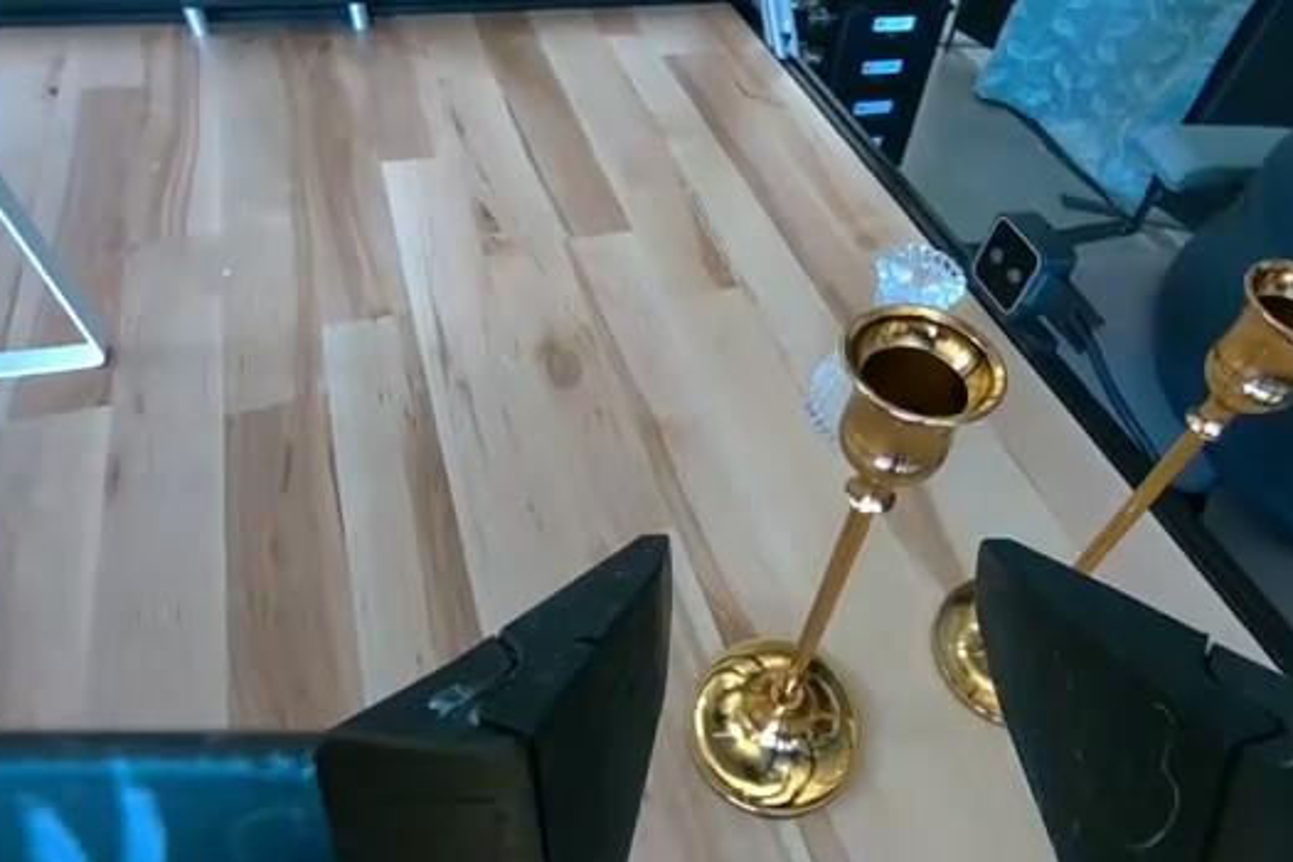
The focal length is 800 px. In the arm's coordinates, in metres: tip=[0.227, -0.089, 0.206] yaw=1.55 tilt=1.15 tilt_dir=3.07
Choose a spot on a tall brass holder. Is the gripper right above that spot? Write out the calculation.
Tall brass holder: at (777, 717)
Going straight down, the gripper lands: below the picture
Error right in the picture ≈ 0.018 m
Error up in the picture ≈ 0.079 m
Picture right, in the arm's axes = (cos(yaw), sin(yaw)) = (cos(1.55), sin(1.55)) = (0.021, 1.000)
Picture up, in the arm's axes = (-sin(yaw), cos(yaw)) = (-1.000, 0.021)
Move = error right · picture right + error up · picture up = 0.018 · (0.021, 1.000) + 0.079 · (-1.000, 0.021) = (-0.079, 0.020) m
New position = tip + move = (0.227, -0.089) + (-0.079, 0.020) = (0.148, -0.069) m
Length of the move = √((-0.079)² + 0.020²) = 0.081 m
Lined up (within 0.02 m)? 0.081 ≥ 0.02, so no
